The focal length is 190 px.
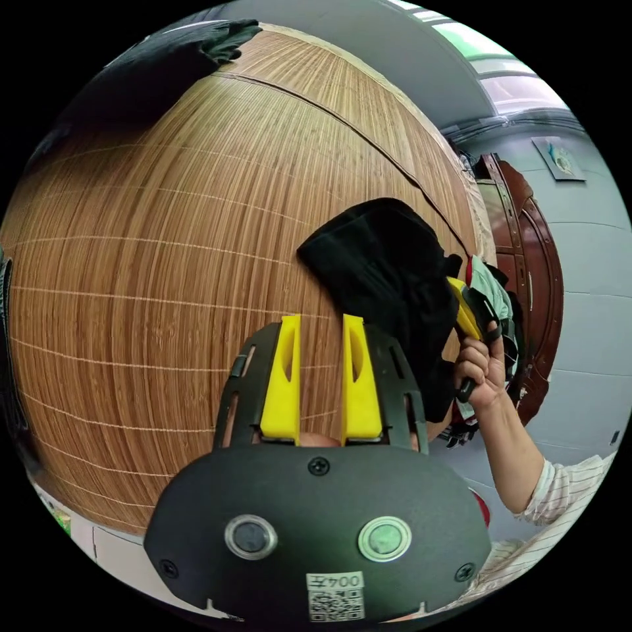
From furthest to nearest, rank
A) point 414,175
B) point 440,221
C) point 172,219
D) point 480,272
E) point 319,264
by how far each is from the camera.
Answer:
point 480,272
point 440,221
point 414,175
point 319,264
point 172,219

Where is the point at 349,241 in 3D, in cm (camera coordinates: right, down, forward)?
(4.4, -11.7, 25.6)

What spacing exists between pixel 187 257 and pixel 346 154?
13.31 inches

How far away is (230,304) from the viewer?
0.192 metres

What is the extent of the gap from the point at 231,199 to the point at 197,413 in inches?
10.00

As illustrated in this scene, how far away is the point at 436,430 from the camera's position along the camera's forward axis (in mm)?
580

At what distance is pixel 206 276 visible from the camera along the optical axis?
0.576 ft

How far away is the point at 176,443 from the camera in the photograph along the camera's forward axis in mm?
154

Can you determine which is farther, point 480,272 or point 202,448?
point 480,272

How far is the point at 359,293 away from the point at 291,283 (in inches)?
4.00

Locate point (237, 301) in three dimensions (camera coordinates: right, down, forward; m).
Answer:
(-0.092, -0.022, 0.197)

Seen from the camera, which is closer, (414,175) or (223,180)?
(223,180)

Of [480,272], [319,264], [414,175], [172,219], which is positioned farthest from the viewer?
[480,272]

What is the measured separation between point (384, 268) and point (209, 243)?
252mm

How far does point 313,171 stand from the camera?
23.7 cm

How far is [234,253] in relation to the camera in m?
0.191

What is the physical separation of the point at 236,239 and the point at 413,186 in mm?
511

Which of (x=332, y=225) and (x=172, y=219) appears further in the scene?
(x=332, y=225)

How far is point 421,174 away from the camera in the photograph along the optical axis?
1.462 ft

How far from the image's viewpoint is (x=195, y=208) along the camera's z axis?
0.160m

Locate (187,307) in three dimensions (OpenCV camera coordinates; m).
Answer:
(-0.139, -0.015, 0.166)

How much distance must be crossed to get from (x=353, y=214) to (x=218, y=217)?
7.49 inches

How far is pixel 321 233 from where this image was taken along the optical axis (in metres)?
0.241
